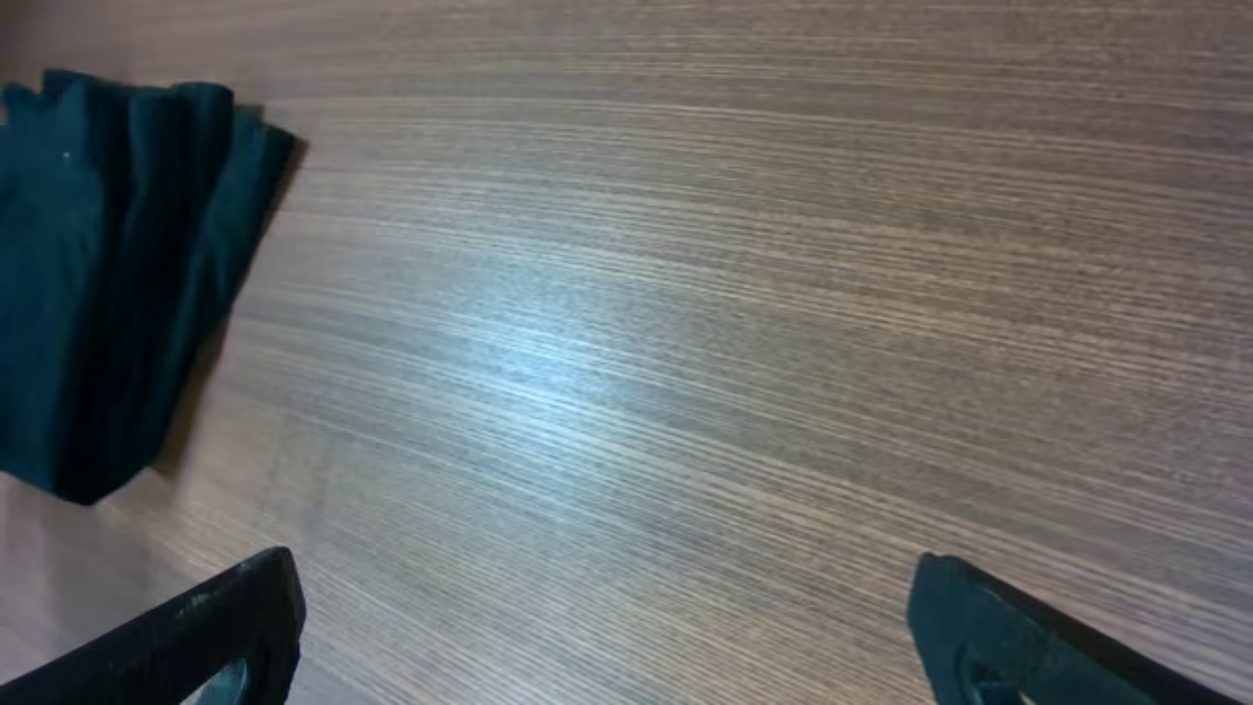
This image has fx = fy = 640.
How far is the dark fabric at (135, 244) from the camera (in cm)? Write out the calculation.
Real size ~ 24.0 cm
Edge pixels: (113, 487), (150, 89)
Apparent size = sqrt((150 - 113)**2 + (487 - 89)**2) = 400 px
Distance from the camera = focal length * real size / apparent size = 640 * 24.0 / 400 = 38.4 cm
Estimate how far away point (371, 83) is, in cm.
36.4
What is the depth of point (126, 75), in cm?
48.5
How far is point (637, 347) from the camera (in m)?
0.260
